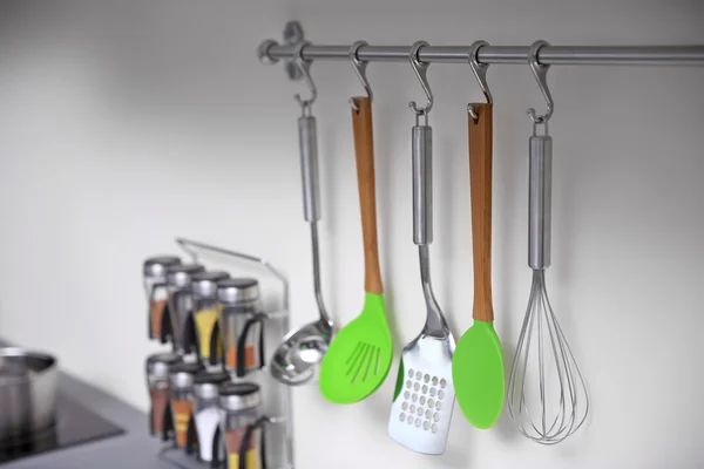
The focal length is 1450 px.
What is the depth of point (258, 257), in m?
1.697
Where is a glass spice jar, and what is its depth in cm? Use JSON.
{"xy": [241, 325], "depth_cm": 161.4}
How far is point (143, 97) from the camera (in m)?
1.874
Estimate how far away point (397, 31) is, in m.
1.425
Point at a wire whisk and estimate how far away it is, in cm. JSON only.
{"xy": [541, 332], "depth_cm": 131.8}
